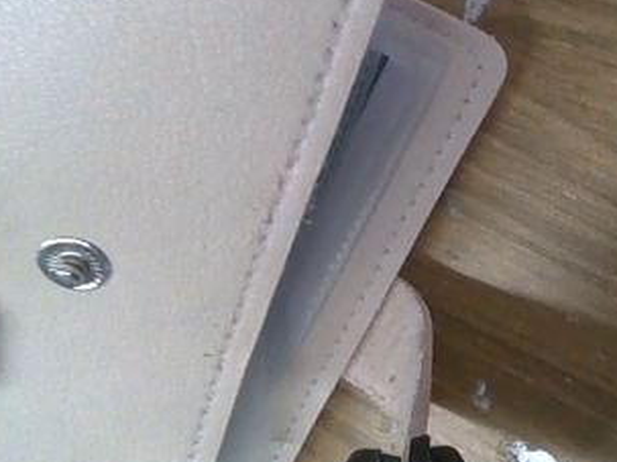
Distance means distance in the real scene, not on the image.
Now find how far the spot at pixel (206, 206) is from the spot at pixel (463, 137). 0.044 m.
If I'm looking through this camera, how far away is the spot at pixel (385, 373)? 0.128 m.
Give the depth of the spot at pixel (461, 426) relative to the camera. 0.132 m.
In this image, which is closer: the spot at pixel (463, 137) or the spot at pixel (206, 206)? The spot at pixel (206, 206).
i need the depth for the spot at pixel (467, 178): 0.126 m.
